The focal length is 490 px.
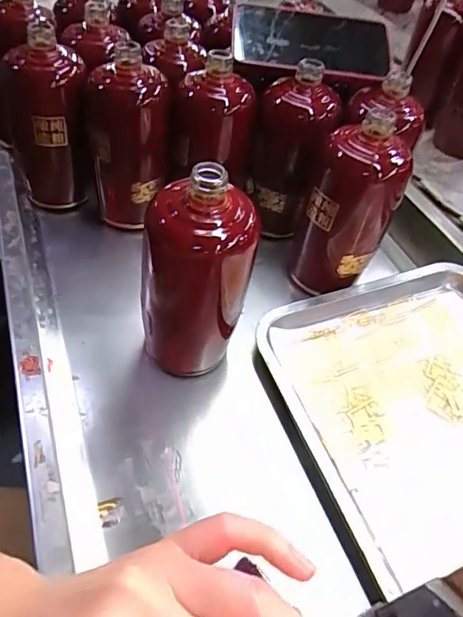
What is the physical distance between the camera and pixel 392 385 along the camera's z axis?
45.0cm

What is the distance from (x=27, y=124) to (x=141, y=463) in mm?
413

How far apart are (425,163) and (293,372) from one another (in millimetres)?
401

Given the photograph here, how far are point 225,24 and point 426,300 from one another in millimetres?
412

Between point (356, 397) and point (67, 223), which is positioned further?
point (67, 223)

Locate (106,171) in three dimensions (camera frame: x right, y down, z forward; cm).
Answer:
(-14.4, -15.8, 54.3)

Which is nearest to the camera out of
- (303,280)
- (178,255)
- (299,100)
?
(178,255)

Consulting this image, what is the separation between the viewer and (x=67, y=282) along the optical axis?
0.481 meters

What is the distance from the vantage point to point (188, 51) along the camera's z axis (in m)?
0.513

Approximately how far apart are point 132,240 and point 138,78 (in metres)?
0.174

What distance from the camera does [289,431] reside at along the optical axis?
1.352 feet

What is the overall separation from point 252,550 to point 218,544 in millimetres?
15

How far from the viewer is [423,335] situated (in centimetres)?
48.9

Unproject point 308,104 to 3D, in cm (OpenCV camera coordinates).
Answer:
(7.6, -20.1, 46.8)

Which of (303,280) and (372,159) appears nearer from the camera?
(372,159)

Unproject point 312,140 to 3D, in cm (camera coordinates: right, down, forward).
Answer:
(8.3, -17.3, 49.2)

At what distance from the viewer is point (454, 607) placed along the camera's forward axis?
0.257 meters

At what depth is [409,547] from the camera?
0.362 m

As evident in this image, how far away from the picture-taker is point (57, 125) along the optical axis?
0.466 meters

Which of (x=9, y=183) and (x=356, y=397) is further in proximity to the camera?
(x=9, y=183)

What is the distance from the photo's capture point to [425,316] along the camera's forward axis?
0.505 metres

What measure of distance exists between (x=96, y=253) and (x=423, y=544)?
0.391 meters

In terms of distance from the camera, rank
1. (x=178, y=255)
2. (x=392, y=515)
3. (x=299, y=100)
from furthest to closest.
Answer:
1. (x=299, y=100)
2. (x=392, y=515)
3. (x=178, y=255)
